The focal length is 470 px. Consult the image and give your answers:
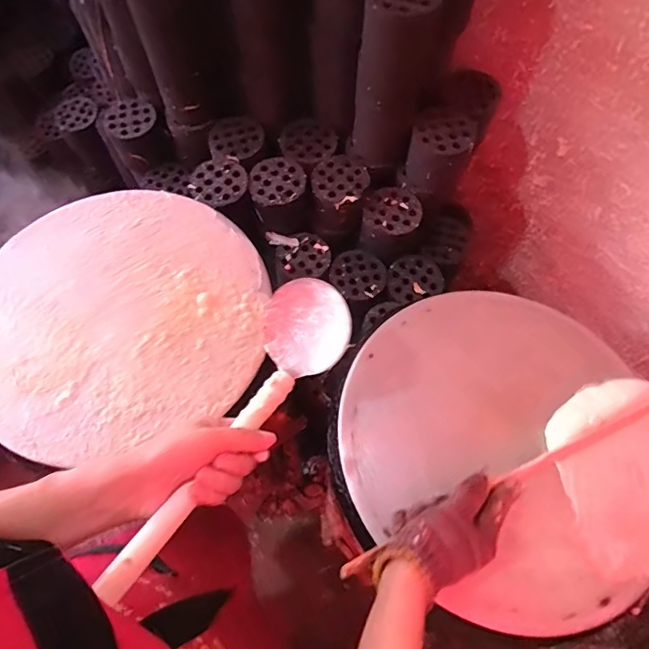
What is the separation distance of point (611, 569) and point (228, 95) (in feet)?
2.78

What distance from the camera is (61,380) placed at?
0.53 metres

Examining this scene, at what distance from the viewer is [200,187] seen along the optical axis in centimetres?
77.8

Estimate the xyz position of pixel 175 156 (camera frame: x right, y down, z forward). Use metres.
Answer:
(-0.285, -0.321, 0.881)

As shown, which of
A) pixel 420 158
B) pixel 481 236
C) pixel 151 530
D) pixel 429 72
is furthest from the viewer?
pixel 481 236

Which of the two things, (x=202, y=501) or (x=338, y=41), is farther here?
(x=338, y=41)

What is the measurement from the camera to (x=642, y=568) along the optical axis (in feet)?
1.65

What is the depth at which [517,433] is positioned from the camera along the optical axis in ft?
1.74

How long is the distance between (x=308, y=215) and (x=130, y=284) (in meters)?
0.34

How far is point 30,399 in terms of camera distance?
0.52 m

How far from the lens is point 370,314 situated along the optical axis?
0.80 m

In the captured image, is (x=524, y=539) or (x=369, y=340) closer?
(x=524, y=539)

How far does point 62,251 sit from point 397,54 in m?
0.52

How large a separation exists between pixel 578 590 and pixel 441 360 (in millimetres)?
261

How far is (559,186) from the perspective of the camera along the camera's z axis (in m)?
0.93

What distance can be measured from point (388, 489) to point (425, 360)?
153 millimetres

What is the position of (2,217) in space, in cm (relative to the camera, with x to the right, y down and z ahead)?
(-35.1, -11.7, 49.7)

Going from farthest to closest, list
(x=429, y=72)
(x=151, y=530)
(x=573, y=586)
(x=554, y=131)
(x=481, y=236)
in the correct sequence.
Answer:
1. (x=481, y=236)
2. (x=554, y=131)
3. (x=429, y=72)
4. (x=573, y=586)
5. (x=151, y=530)

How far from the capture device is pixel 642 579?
49.9cm

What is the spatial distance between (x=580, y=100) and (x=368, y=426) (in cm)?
68.3

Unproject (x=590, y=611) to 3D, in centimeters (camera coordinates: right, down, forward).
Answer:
(26.1, 28.3, 48.9)

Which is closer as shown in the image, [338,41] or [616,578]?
[616,578]

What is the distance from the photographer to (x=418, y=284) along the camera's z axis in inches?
32.67
